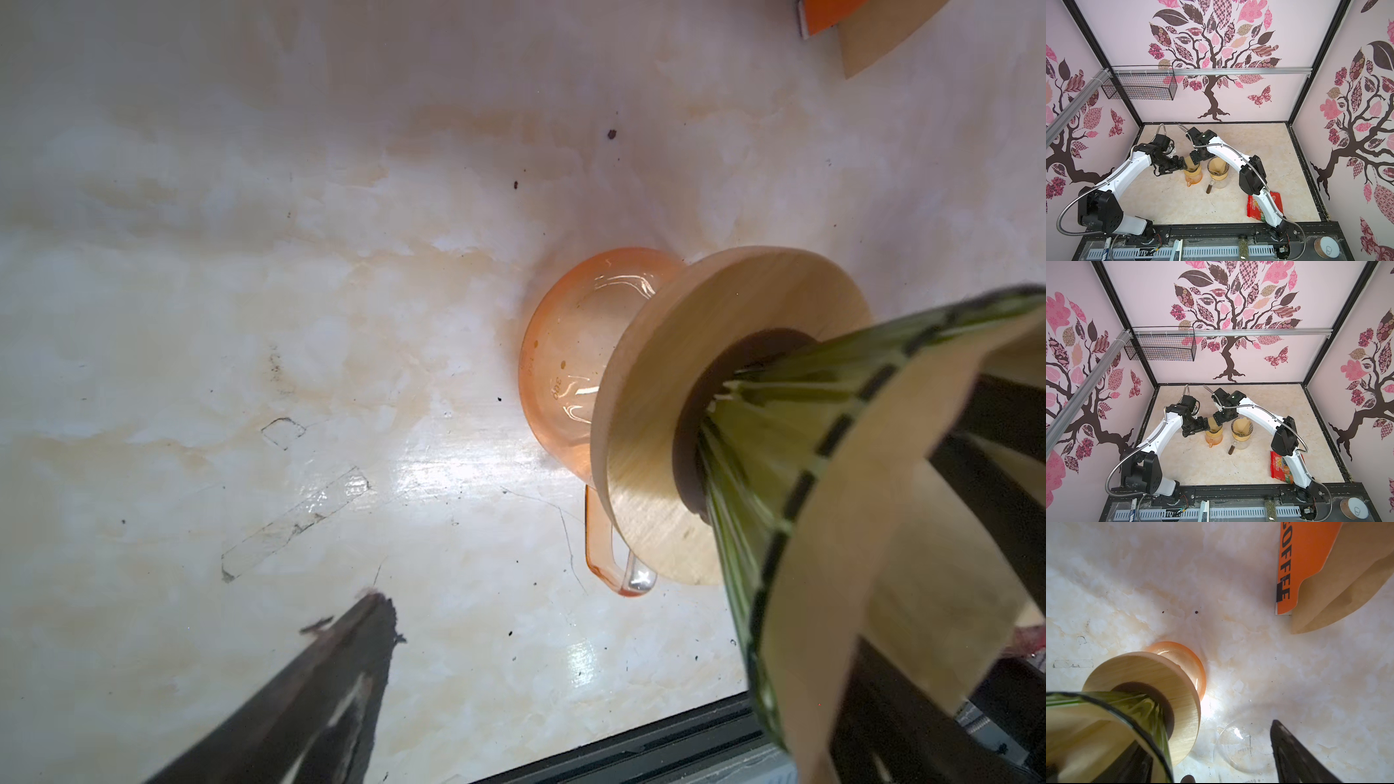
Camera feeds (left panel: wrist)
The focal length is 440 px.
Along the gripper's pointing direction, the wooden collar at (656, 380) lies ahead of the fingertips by 3.9 centimeters.
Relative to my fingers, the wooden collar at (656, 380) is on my right.
